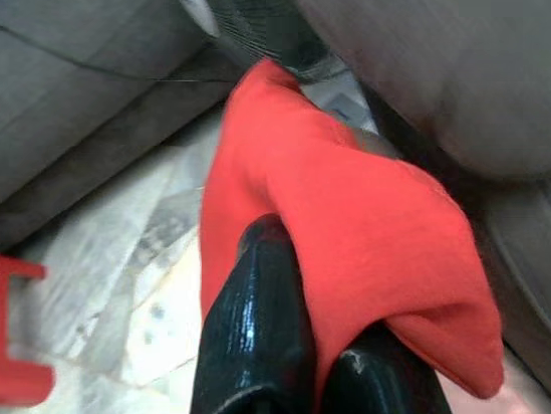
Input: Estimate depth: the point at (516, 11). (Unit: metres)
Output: 0.141
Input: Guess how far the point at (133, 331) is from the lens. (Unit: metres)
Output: 0.788
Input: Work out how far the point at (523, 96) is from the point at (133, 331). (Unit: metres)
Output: 0.787
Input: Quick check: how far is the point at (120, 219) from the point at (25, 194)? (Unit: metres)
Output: 0.201
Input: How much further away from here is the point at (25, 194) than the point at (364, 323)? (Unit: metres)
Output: 0.776
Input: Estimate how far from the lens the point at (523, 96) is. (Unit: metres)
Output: 0.153
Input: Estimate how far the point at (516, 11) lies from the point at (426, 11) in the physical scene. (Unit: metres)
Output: 0.030
